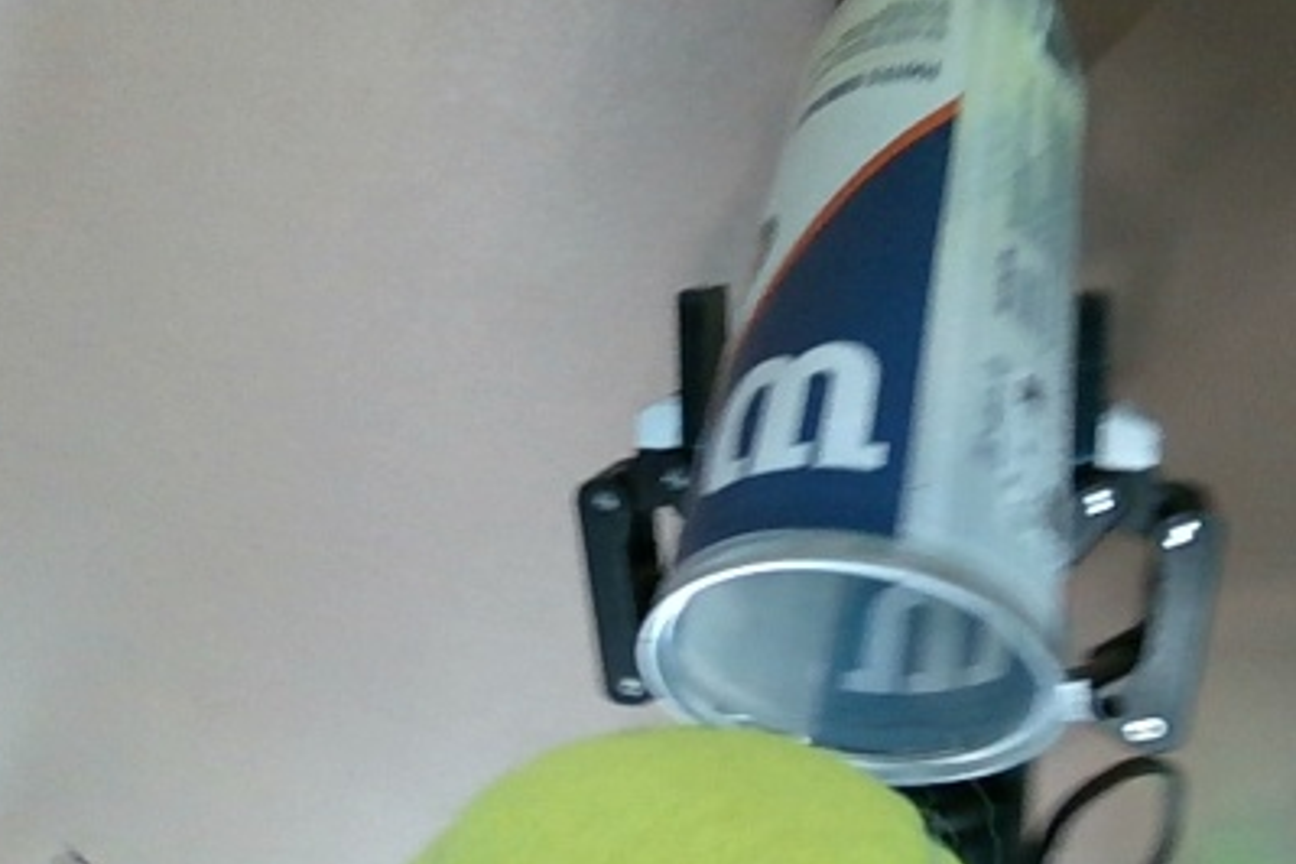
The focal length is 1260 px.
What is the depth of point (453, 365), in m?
0.485
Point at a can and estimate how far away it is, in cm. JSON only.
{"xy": [859, 602], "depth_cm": 26.4}
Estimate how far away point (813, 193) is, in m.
0.274
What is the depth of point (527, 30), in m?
0.368
